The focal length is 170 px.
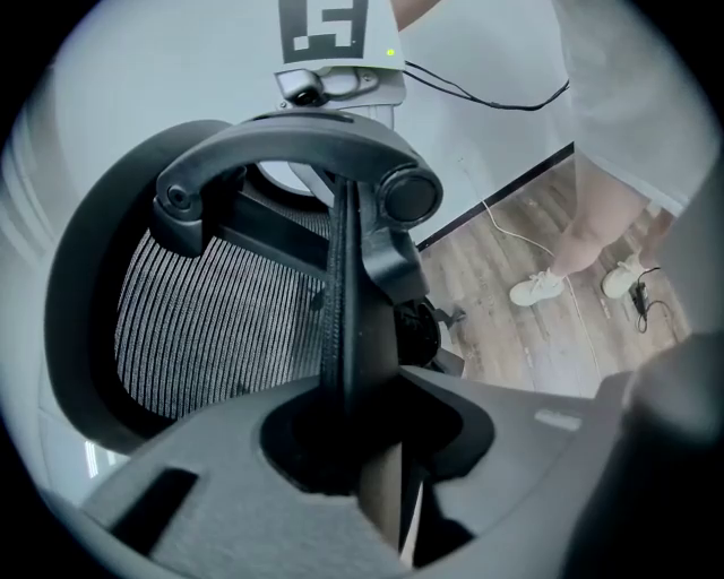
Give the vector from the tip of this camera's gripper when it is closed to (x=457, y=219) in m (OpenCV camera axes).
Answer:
(0.552, -0.467, 0.811)

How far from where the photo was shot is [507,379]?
582 millimetres

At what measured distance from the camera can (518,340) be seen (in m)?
0.593

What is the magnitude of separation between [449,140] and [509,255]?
2.002 ft

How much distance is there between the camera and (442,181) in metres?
0.712

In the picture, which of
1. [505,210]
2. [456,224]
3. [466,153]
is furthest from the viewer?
[456,224]

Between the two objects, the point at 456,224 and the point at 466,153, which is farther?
the point at 456,224

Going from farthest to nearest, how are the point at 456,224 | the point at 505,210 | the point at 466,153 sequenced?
the point at 456,224, the point at 505,210, the point at 466,153

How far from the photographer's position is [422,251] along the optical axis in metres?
1.162

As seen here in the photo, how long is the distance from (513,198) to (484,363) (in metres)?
0.903

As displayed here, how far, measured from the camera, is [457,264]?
0.933 meters

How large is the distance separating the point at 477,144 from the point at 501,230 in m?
0.456

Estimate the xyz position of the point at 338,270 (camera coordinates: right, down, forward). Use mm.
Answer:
(-14, -9, 90)

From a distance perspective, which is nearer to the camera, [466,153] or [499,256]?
[466,153]

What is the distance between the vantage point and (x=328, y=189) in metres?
0.157

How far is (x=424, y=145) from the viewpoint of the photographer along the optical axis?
0.568 meters

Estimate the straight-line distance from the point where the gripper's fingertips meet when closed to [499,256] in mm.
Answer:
963

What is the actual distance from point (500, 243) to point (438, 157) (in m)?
0.538

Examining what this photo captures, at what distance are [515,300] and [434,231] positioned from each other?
2.006 feet

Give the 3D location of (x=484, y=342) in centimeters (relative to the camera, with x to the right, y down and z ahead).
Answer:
(58.6, 26.6, 71.6)

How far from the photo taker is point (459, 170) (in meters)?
0.652

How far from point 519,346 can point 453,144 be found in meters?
0.932

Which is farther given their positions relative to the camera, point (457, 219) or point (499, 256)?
point (457, 219)

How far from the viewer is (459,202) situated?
0.816m

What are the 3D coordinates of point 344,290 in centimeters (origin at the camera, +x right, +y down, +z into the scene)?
(-1.1, 0.1, 8.7)
